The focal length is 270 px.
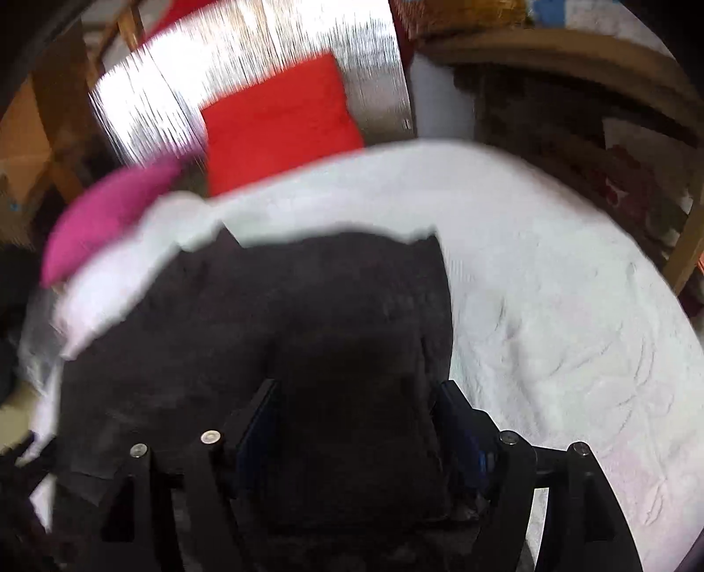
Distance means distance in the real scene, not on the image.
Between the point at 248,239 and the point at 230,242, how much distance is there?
0.031 metres

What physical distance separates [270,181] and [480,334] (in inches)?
19.77

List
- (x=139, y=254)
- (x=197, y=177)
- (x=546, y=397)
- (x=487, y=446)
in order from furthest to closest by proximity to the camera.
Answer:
(x=197, y=177), (x=139, y=254), (x=546, y=397), (x=487, y=446)

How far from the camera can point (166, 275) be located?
309 mm

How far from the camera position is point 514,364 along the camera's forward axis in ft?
0.517

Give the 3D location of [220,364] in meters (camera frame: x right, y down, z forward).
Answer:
(-0.099, 0.039, 0.177)

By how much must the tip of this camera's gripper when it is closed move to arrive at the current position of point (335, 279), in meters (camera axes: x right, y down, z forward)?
(-0.017, -0.059, 0.074)

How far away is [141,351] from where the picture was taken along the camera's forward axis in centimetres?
21.7

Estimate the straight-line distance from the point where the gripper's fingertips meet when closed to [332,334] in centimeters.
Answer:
4.8

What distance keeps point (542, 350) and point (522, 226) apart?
0.156 m

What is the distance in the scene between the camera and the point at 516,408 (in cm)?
13.9

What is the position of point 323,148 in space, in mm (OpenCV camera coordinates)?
(-76, -370, 537)

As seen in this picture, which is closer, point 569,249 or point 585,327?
point 585,327

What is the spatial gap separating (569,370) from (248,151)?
70.9 centimetres

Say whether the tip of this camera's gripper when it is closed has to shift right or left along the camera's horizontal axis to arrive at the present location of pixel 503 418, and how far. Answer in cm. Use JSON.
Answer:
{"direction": "right", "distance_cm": 8.8}

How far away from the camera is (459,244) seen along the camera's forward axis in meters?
0.243

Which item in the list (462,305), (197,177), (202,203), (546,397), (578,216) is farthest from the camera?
(197,177)

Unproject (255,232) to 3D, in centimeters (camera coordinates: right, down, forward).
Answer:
(-13.9, -10.6, 34.5)

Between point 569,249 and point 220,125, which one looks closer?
point 569,249

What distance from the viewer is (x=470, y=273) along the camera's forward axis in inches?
8.57

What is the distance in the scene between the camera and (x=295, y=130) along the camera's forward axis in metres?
0.528

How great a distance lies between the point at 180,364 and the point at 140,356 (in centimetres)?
8.1

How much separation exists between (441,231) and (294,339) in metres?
0.185

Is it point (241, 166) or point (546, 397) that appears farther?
point (241, 166)

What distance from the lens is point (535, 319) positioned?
0.571 feet

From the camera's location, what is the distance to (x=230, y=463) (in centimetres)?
6.4

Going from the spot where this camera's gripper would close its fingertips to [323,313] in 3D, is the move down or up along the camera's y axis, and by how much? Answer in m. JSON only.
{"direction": "up", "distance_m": 0.034}
